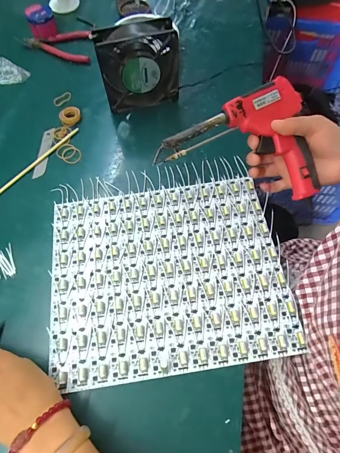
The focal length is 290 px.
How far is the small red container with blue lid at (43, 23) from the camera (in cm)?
59.0
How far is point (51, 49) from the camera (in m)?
0.565
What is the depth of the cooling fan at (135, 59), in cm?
47.5
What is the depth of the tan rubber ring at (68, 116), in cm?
50.4
